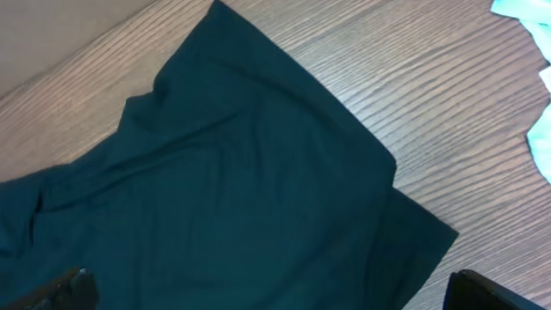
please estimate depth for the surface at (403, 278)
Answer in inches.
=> 16.5 inches
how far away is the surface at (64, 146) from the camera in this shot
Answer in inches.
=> 20.6 inches
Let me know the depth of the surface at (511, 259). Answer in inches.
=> 15.9 inches
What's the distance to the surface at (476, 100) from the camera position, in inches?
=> 16.8 inches
